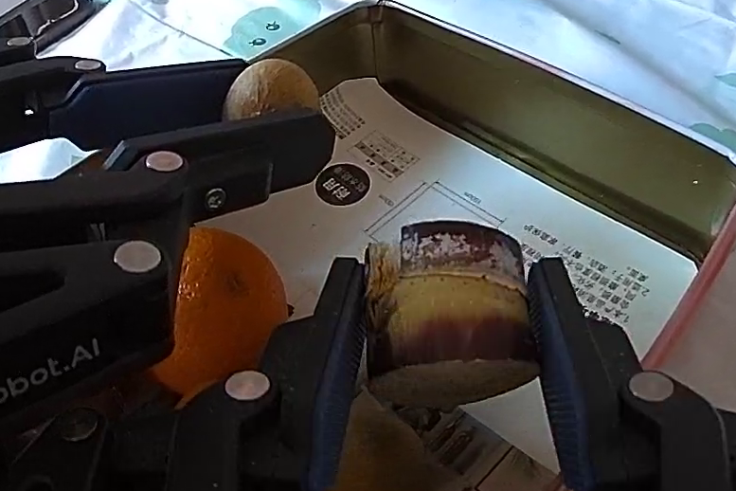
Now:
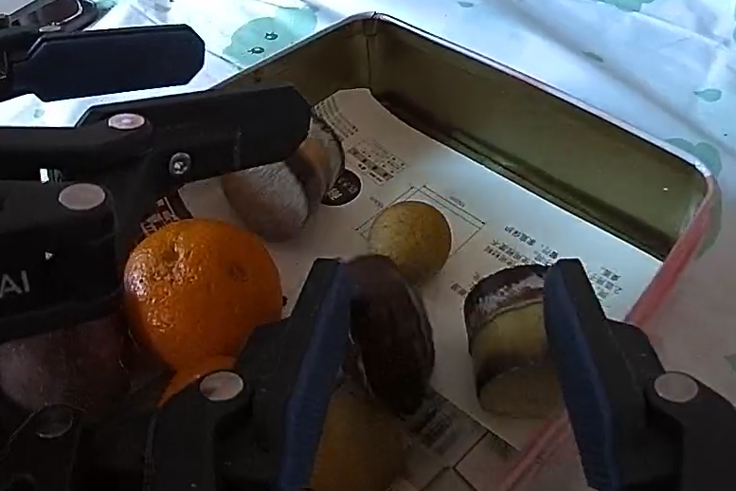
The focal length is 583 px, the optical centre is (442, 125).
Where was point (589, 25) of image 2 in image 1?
[605, 7]
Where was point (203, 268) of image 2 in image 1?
[200, 284]
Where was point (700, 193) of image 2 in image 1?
[735, 187]
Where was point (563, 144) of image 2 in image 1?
[584, 136]
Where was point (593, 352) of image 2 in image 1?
on the gripper
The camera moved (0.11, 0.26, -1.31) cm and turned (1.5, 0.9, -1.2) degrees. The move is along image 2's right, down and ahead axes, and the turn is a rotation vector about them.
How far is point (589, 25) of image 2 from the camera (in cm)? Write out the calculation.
Match in image 1: (605, 7)
Lens distortion: small
With the camera's turn undone = (605, 7) rotated by (-1.5, -0.9, 1.2) degrees = (597, 27)
Disparity in x = 597 - 589 = 8 px, too small to triangulate
Depth by eye ≈ 31.6 cm
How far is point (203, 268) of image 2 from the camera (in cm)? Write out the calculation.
Match in image 1: (200, 284)
Lens distortion: too large to triangulate
Depth by eye ≈ 13.9 cm
